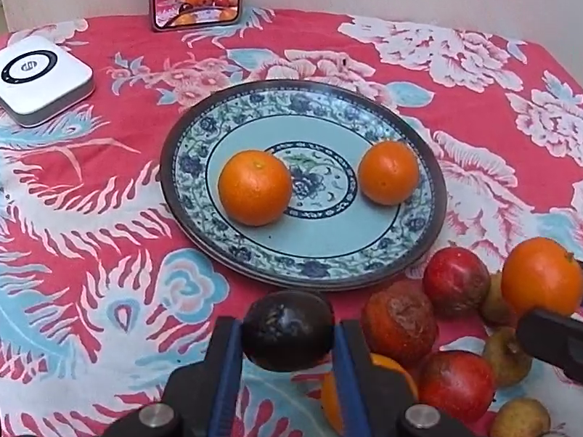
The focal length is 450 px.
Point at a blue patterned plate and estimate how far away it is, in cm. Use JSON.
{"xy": [331, 239], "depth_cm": 21.2}
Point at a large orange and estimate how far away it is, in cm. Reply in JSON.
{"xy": [541, 272], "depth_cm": 13.4}
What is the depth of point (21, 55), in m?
0.265
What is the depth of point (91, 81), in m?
0.260
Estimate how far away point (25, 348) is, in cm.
15.8
